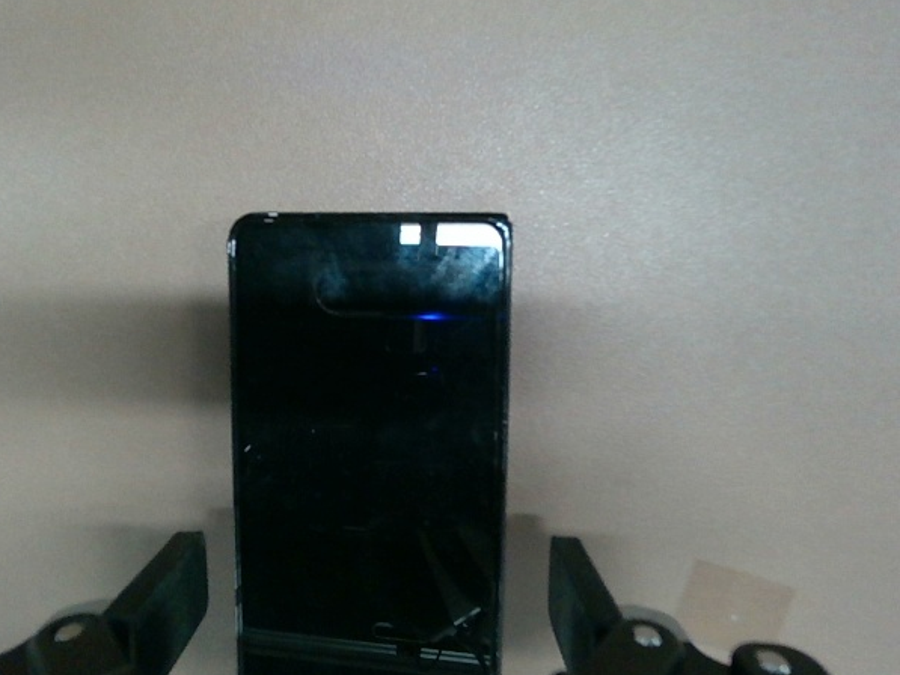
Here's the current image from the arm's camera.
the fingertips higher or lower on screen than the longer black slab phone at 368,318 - lower
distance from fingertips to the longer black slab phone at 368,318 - 6.8 cm
